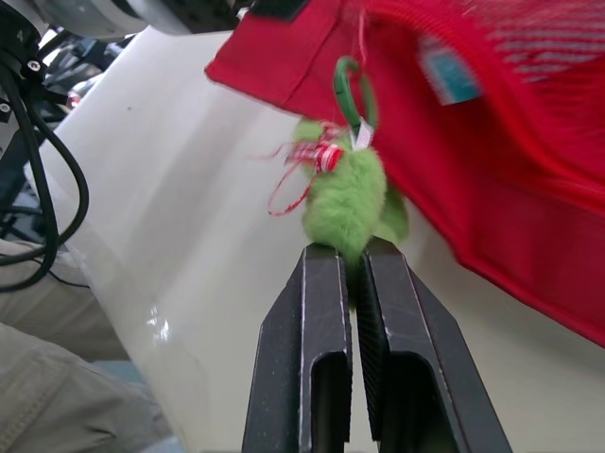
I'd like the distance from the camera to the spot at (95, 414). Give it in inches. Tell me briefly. Estimated at 18 inches.
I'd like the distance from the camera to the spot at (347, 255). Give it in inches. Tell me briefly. Estimated at 3 inches.
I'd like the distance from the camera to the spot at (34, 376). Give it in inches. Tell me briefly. Estimated at 17 inches.
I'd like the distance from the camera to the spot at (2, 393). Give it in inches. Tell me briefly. Estimated at 15 inches.
